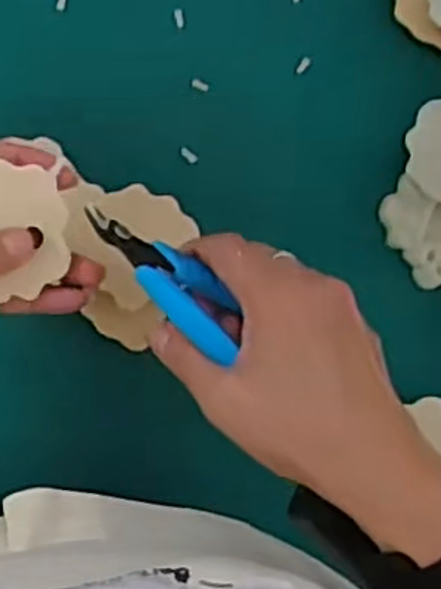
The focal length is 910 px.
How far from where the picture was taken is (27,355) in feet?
1.51

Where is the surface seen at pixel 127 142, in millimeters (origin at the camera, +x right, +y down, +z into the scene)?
(-51, -82, 495)

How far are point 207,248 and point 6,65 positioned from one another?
0.18m

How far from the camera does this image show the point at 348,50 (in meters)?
0.51

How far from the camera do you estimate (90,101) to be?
0.49 metres

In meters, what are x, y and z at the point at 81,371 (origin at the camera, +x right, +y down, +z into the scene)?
(-0.072, 0.040, 0.468)

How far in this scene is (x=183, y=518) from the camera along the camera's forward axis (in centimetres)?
41.4

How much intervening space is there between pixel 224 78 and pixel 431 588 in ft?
0.94

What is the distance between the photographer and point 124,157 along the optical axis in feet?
1.62

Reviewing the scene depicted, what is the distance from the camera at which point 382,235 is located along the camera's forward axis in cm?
51.9

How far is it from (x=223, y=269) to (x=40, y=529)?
135 millimetres

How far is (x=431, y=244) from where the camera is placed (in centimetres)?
51.7

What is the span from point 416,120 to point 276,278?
0.20 m

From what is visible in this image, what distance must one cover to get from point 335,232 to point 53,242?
0.629 feet

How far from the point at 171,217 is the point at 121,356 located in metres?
0.08

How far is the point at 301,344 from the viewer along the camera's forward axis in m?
0.35

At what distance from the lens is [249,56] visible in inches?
19.85

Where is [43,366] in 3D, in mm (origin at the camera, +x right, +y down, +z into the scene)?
(-91, 37, 462)
